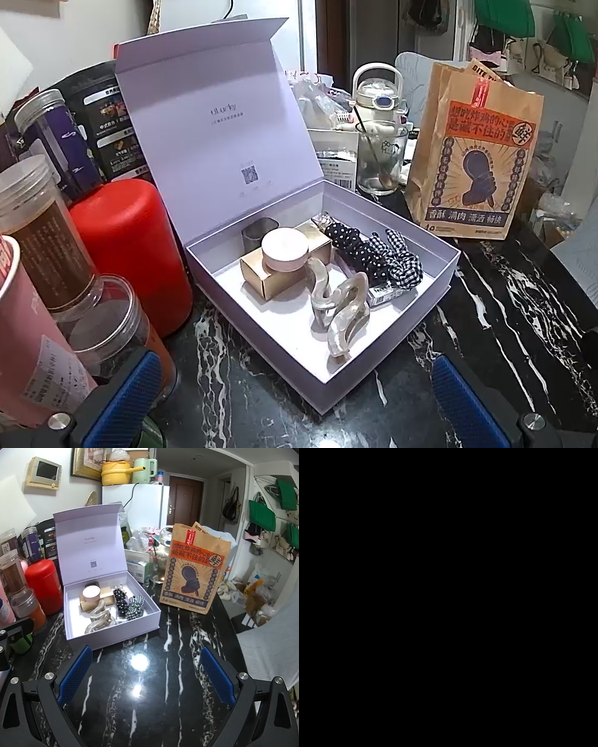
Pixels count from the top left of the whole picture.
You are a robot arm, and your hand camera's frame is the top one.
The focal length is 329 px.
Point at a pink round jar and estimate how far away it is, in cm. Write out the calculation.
Position in the image: (285, 249)
Edge pixels: (262, 250), (309, 250)
Size in pixels = 309 - 262 = 47 px
Physical size ~ 4.9 cm
Distance from the camera = focal length * physical size / size in pixels = 329 * 4.9 / 47 = 34.3 cm
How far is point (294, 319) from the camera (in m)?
0.342
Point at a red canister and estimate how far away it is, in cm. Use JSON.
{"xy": [130, 248], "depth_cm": 25.2}
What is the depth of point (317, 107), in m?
0.525
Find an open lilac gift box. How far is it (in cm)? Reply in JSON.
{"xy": [424, 293], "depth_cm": 29.3}
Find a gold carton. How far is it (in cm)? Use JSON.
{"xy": [261, 274], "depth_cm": 34.2}
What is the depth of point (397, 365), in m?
0.297
